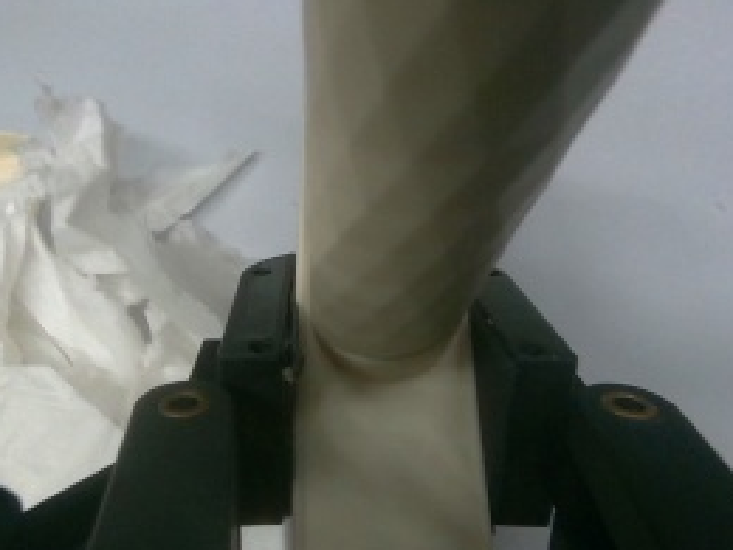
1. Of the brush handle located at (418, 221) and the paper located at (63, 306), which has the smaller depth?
It's the brush handle.
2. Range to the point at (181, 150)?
The point at (181, 150) sits about 23.7 cm away.
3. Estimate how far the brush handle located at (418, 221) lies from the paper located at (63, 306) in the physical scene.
Roughly 15.5 cm.
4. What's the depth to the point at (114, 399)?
Somewhere near 16.9 cm.
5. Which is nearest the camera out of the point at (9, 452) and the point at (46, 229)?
Looks like the point at (9, 452).
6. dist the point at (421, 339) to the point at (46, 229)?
approx 13.7 cm
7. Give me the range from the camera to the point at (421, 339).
Its depth is about 8.2 cm.
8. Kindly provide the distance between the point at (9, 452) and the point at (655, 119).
I'd say 22.7 cm.
